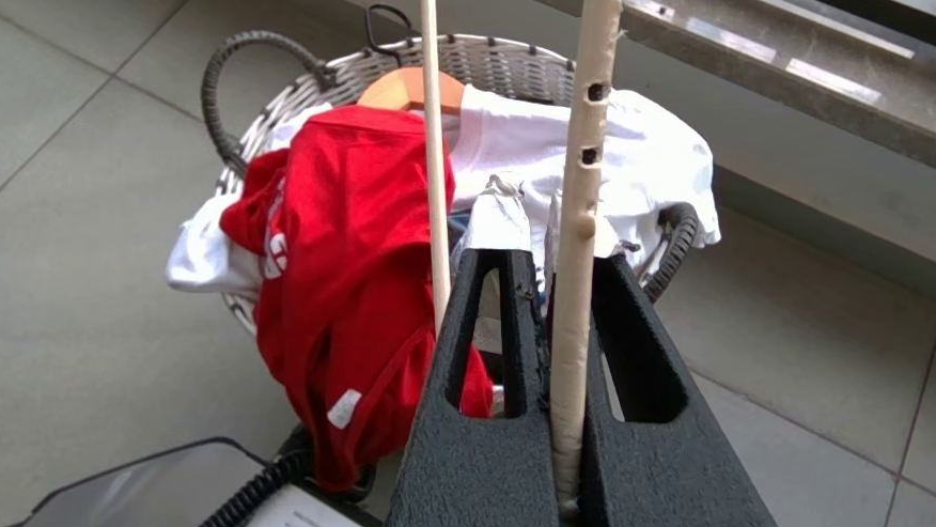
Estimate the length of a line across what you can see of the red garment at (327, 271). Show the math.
Physical size ≈ 29.3 cm
Edge pixels: (318, 115), (341, 488)
Size in the image = √((341 - 318)² + (488 - 115)²) = 374 px
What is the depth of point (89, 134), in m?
1.007
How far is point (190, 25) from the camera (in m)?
1.091
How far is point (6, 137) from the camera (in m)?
1.007
